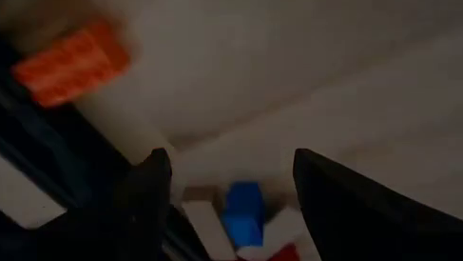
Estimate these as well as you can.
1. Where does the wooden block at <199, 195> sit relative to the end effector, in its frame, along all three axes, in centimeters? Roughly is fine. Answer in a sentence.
You'd move 2 centimetres left, 9 centimetres down and 10 centimetres forward.
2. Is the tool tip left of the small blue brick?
Yes.
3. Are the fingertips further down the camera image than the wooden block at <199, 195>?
No.
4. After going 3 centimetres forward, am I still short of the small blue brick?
Yes.
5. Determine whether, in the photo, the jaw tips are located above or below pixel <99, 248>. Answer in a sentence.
In the photo, the jaw tips are above pixel <99, 248>.
